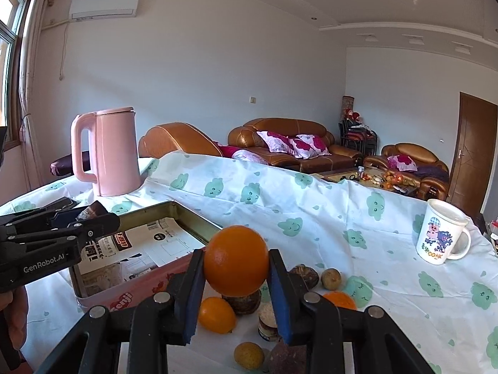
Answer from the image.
If the small yellow fruit located at [248, 355] and the pink kettle were slid sideways until both sat on one line of sight from the camera, which would block the view of the other, the small yellow fruit located at [248, 355] or the pink kettle?
the small yellow fruit

Hooking the pink kettle and towing it rightward across the picture would take it which way, toward the centre or away from the centre?
toward the centre

Between saying the pink kettle is on the photo's right and saying it is on the photo's left, which is accurate, the first or the second?
the second

